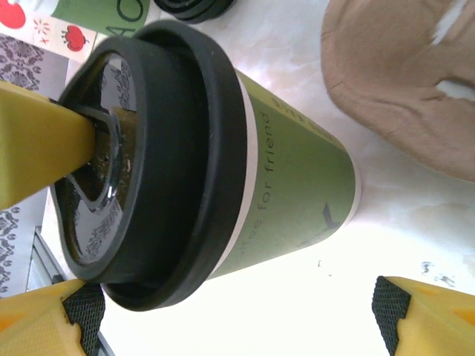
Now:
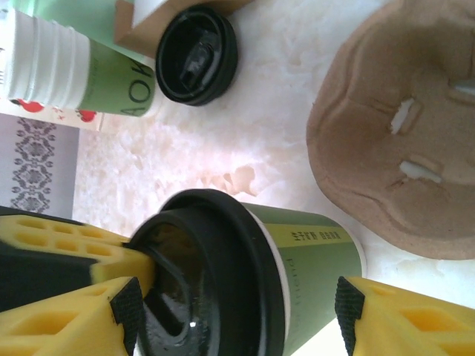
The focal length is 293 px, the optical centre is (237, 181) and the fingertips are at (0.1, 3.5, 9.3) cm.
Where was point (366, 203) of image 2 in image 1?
[393, 112]
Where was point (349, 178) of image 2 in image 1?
[372, 85]
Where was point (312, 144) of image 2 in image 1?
[328, 40]
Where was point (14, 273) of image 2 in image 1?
out of view
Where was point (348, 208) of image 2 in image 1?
[367, 117]
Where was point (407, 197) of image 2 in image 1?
[448, 112]
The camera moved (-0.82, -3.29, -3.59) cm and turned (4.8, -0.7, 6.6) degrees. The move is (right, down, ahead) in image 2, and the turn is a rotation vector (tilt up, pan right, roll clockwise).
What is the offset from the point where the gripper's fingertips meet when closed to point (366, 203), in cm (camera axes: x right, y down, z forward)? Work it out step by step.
Match in image 1: (393, 112)
Lens distortion: small
Without the rotation = (393, 112) rotated by (-4.8, 0.7, -6.6) degrees = (387, 120)
Disparity in y = 120 - 203 = -83 px
Pixels from centre = 120 - 181 = -61 px
Depth = (focal length * move down - pixels from centre * move ahead) / disparity = (293 * (-3.29) - (-61) * (-3.59)) / (-83) = (-963.97 - 218.99) / (-83) = -1182.96 / (-83) = 14.3 cm
Right of the camera = (x - centre x) * depth / focal length = (366 - 237) * 14.3 / 293 = 6.3 cm
Down from the camera = (y - centre y) * depth / focal length = (203 - 181) * 14.3 / 293 = 1.1 cm
Offset = (right, down, depth) - fingertips = (6.3, 1.1, 14.3) - (0.1, 3.5, 9.3) = (6.2, -2.4, 5.0) cm
Between the fingers? no
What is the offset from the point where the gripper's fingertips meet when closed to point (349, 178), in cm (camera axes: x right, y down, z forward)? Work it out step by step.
Match in image 1: (372, 85)
Lens distortion: small
Without the rotation = (372, 85) rotated by (-4.8, 0.7, -6.6) degrees = (363, 96)
Disparity in y = 96 - 178 = -82 px
Pixels from centre = 96 - 181 = -85 px
Depth = (focal length * move down - pixels from centre * move ahead) / disparity = (293 * (-3.29) - (-85) * (-3.59)) / (-82) = (-963.97 - 305.15) / (-82) = -1269.12 / (-82) = 15.5 cm
Right of the camera = (x - centre x) * depth / focal length = (349 - 237) * 15.5 / 293 = 5.9 cm
Down from the camera = (y - centre y) * depth / focal length = (178 - 181) * 15.5 / 293 = -0.2 cm
Offset = (right, down, depth) - fingertips = (5.9, -0.2, 15.5) - (0.1, 3.5, 9.3) = (5.8, -3.7, 6.2) cm
Between the fingers? no
